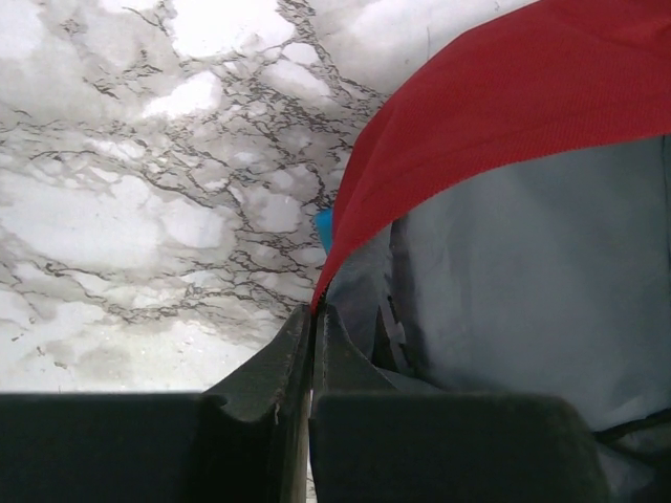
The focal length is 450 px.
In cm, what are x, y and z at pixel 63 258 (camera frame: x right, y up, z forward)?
(-13.9, -0.4, 23.1)

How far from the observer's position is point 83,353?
244 mm

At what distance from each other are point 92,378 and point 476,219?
0.228 metres

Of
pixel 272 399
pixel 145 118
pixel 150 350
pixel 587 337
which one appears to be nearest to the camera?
pixel 272 399

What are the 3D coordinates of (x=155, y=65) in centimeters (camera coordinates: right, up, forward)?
(-8.6, 8.9, 21.8)

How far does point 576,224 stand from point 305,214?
15.5cm

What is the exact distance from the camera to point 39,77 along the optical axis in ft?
0.695

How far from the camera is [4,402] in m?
0.034

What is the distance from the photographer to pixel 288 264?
0.250 meters

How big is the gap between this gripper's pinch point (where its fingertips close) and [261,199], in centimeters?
10.8

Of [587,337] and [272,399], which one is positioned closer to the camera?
[272,399]

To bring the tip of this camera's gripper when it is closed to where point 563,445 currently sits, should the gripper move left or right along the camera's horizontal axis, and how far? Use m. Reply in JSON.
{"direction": "right", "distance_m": 0.022}

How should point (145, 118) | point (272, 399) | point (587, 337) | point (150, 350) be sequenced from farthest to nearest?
1. point (587, 337)
2. point (150, 350)
3. point (145, 118)
4. point (272, 399)

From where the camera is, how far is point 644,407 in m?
0.294

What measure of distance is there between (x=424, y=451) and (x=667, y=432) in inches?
14.11

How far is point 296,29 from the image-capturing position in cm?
22.4

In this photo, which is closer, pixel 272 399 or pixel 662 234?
pixel 272 399

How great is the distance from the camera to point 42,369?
0.796 feet

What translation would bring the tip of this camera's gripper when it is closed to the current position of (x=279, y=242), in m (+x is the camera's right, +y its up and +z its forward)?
(-0.024, 0.025, 0.098)

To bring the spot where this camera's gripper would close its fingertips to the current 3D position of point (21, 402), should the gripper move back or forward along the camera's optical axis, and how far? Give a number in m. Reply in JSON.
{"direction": "back", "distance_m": 0.115}

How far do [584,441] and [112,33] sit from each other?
0.810 ft

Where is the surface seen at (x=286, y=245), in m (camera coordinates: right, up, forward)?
(-0.026, 0.003, 0.248)

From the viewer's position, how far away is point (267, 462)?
0.053m

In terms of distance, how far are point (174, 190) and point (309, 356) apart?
15.7cm

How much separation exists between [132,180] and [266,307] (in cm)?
9.6

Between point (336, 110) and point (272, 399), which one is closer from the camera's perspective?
point (272, 399)

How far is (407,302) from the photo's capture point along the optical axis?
245 millimetres
